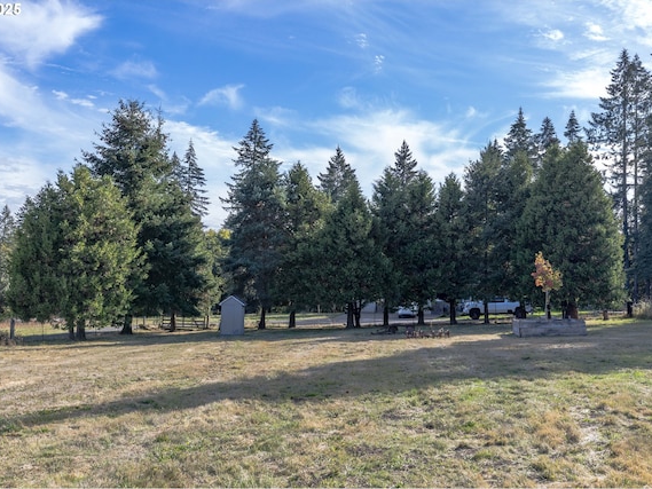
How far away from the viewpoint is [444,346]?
17101mm

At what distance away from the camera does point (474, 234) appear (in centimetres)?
2954

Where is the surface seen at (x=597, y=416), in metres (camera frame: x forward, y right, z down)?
(7.00, 4.08, 2.58)

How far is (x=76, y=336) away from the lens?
25.6 meters

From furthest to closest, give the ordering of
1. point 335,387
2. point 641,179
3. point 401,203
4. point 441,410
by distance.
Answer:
point 641,179
point 401,203
point 335,387
point 441,410

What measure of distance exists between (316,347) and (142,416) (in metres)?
10.8

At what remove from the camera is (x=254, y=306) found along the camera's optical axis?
3270 centimetres

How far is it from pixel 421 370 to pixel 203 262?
20698mm

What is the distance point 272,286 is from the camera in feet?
99.7

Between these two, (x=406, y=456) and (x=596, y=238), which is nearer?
(x=406, y=456)

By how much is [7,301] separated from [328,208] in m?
17.9

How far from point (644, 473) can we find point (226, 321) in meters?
23.8

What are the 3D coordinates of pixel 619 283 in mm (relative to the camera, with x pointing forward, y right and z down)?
(25435, 16037, 2130)

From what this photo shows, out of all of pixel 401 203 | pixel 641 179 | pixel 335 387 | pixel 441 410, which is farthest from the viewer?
pixel 641 179

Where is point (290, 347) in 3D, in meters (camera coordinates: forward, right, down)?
(18.49, -1.38, 4.04)

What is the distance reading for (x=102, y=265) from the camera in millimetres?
23186

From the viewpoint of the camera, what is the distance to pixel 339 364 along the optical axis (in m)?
13.2

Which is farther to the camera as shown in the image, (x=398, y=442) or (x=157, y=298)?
(x=157, y=298)

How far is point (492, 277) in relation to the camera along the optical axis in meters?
28.4

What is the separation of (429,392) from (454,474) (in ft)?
13.3

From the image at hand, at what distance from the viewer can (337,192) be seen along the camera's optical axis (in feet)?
182

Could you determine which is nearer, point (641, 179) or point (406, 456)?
point (406, 456)

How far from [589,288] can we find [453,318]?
27.0ft
